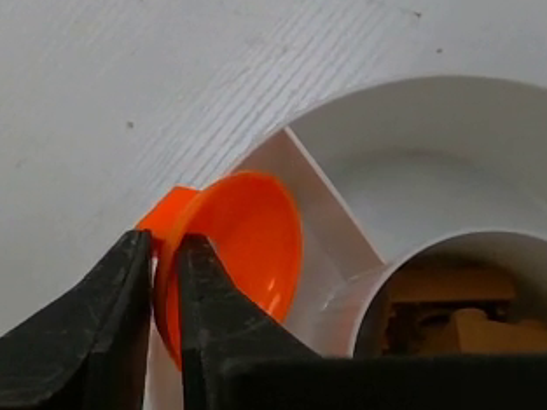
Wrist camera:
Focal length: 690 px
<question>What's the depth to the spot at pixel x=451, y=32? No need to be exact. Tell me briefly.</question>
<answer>The z-distance from the camera to the spot at pixel x=451, y=32 is 0.28 m.</answer>
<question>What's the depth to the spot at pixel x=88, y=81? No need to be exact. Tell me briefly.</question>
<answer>The z-distance from the camera to the spot at pixel x=88, y=81 is 0.27 m.</answer>
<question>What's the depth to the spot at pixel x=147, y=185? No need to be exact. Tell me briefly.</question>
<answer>The z-distance from the camera to the spot at pixel x=147, y=185 is 0.27 m.</answer>
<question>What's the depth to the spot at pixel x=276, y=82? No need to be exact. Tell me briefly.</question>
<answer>The z-distance from the camera to the spot at pixel x=276, y=82 is 0.27 m.</answer>
